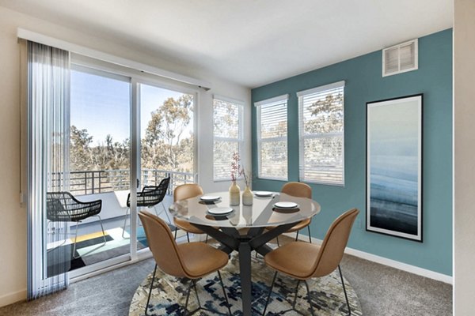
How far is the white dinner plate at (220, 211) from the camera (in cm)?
192.1
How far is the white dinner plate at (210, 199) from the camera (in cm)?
245.6
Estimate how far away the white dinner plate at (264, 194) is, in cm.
272.1
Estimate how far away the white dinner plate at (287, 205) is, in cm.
209.6
